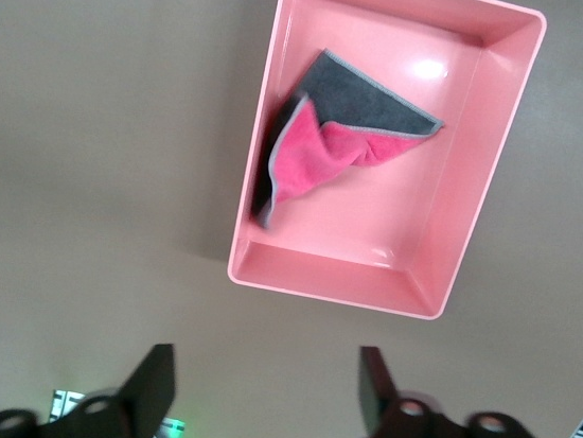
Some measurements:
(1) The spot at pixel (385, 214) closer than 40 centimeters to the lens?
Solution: No
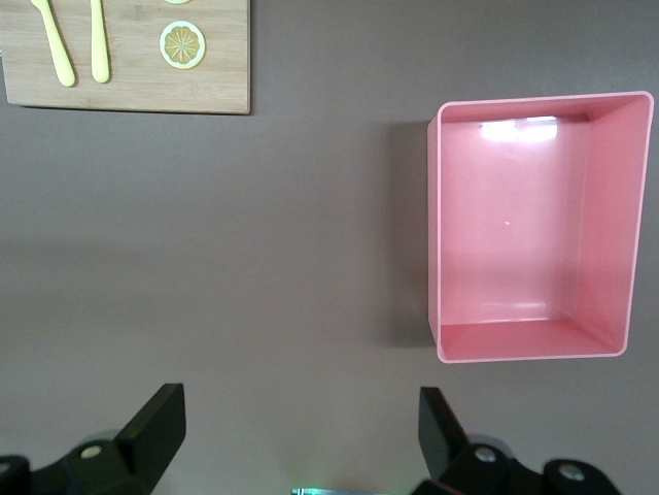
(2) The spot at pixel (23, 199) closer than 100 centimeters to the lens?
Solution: Yes
